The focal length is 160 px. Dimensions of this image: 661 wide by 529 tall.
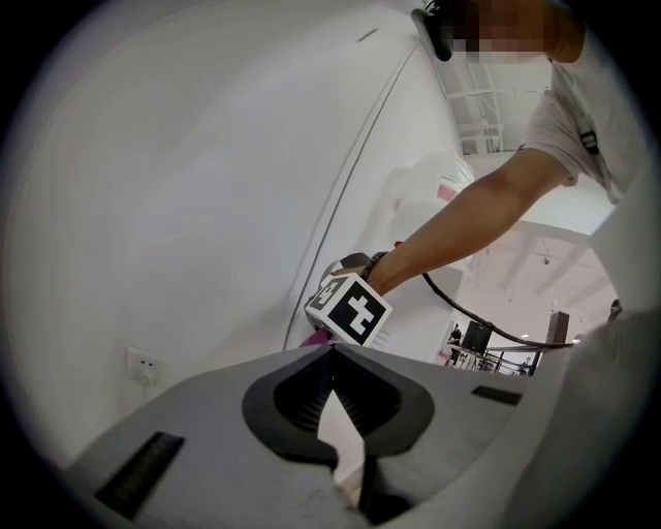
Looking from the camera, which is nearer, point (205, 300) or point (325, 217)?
point (205, 300)

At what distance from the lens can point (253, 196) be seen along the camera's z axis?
0.259m

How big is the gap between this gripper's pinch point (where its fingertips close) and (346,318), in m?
0.042

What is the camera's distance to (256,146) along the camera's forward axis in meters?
0.238

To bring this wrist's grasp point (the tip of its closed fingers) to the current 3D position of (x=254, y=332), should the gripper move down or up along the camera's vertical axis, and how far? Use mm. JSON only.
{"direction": "down", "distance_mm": 99}

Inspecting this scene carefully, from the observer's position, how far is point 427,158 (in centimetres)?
47.3

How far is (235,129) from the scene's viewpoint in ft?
0.676

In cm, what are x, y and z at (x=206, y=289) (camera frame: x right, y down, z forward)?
(-22.3, 5.0, 23.1)

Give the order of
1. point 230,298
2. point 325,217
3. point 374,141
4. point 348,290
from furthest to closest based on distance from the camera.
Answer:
point 374,141 → point 325,217 → point 230,298 → point 348,290

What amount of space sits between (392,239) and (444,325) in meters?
0.292

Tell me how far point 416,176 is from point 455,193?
16.9 cm

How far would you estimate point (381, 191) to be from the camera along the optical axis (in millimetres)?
485

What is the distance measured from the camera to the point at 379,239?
50.8cm

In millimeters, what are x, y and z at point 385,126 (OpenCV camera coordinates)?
(198, -495, 444)

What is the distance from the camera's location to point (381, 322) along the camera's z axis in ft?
0.528

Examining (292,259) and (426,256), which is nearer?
(426,256)

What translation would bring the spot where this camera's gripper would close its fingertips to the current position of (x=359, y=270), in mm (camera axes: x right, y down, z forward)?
(37, -41, 132)

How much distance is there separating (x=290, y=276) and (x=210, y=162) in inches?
10.63

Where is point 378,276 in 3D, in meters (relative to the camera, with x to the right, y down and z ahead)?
(0.064, 0.020, 0.206)

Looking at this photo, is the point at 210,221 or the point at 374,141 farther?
the point at 374,141

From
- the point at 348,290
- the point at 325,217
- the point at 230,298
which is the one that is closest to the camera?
the point at 348,290

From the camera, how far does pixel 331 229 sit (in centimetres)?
38.1

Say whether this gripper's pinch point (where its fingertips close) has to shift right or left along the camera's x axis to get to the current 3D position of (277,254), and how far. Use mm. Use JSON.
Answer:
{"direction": "left", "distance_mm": 119}

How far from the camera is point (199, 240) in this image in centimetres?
21.5

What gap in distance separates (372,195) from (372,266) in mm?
329

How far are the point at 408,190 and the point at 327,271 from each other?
455 mm

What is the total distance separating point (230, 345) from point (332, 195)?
411 mm
